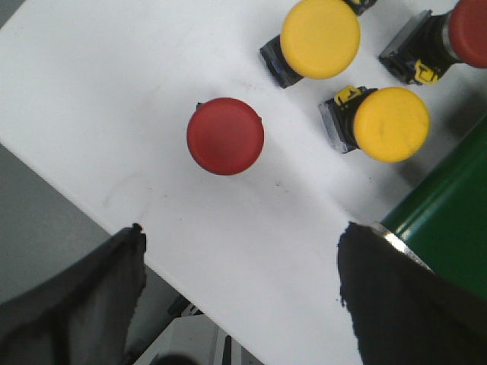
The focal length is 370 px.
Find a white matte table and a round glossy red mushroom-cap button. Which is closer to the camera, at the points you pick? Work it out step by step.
White matte table: pixel (115, 90), depth ≈ 24.7 cm
Round glossy red mushroom-cap button: pixel (224, 134), depth ≈ 18.3 cm
Depths: 18.3 < 24.7
Answer: round glossy red mushroom-cap button
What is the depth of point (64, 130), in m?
0.248
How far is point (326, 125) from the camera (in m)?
0.259
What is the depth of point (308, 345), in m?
0.285
